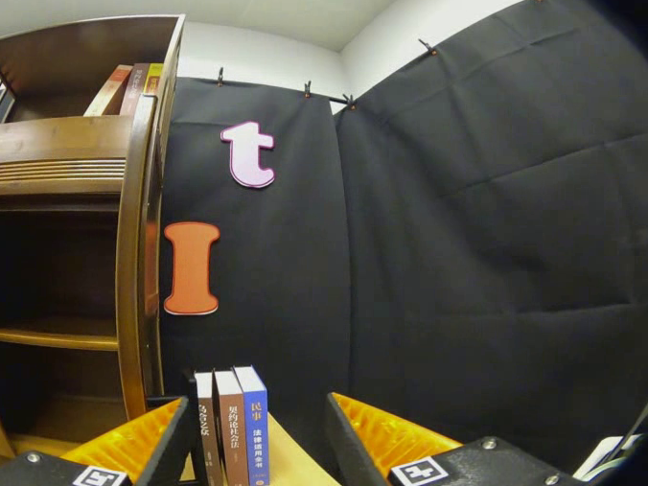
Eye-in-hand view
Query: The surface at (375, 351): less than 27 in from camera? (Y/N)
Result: N
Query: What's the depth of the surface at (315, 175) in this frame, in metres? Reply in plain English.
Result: Relative to the camera, the surface at (315, 175) sits at a depth of 1.141 m.
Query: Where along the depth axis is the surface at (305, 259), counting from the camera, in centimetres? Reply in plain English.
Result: Measured from the camera, the surface at (305, 259) is 104.2 cm away.
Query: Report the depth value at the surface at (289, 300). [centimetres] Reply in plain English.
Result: The depth of the surface at (289, 300) is 98.7 cm.
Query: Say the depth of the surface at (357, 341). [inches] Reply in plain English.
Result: The surface at (357, 341) appears at a camera distance of 42.3 in.
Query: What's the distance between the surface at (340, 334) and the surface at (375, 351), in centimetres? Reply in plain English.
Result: A straight line from the surface at (340, 334) to the surface at (375, 351) would be 14.4 cm long.
